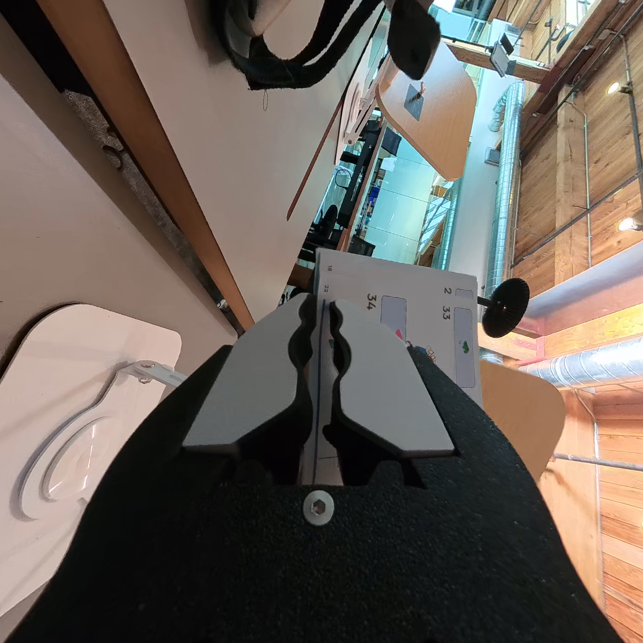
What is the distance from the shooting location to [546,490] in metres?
2.295

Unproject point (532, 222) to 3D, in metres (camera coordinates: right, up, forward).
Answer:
(3.458, 1.618, 4.410)

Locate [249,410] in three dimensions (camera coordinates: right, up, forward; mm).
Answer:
(-19, -24, 72)

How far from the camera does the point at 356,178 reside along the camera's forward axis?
216.7cm

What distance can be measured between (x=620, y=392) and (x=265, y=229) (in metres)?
3.453

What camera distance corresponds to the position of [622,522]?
2.064 metres

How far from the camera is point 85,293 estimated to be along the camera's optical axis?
18.1cm

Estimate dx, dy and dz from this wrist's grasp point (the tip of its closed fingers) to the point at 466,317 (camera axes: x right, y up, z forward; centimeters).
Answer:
(9.0, -0.8, 2.4)

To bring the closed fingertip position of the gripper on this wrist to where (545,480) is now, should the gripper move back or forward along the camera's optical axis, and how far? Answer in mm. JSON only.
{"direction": "forward", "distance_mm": 2179}

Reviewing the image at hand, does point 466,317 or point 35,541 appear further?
point 35,541

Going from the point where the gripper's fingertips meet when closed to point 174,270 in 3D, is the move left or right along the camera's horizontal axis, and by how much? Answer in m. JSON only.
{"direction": "left", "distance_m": 0.144}

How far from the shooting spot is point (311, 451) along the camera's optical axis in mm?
122

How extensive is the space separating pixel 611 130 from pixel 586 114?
0.838m

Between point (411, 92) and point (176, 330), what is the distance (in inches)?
23.28

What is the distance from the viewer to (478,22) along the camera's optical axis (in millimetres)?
4810

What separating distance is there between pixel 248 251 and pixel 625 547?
3.386m

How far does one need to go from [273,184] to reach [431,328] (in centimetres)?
25.2

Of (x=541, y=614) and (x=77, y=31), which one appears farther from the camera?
(x=77, y=31)

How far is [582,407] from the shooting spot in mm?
2521

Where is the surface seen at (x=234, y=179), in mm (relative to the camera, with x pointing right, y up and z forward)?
(-72, 119, 225)

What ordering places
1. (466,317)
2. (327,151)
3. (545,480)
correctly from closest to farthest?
(466,317) < (327,151) < (545,480)

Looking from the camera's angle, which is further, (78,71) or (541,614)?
(78,71)

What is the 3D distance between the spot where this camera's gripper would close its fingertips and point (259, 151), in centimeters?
19.2

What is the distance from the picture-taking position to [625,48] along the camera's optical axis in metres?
3.615

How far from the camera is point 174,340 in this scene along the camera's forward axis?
11.59 inches

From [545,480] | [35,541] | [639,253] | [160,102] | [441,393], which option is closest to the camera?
[441,393]

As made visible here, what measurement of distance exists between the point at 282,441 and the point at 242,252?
256 mm
